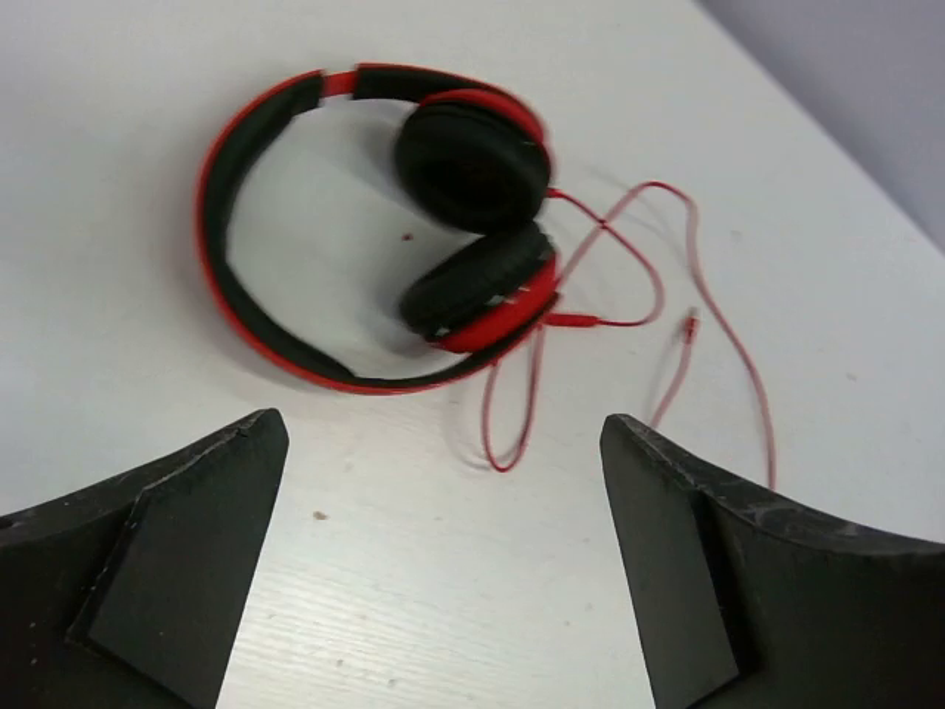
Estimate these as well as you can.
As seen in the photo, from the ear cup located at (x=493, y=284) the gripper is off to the left.
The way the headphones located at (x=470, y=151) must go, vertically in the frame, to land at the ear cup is down.
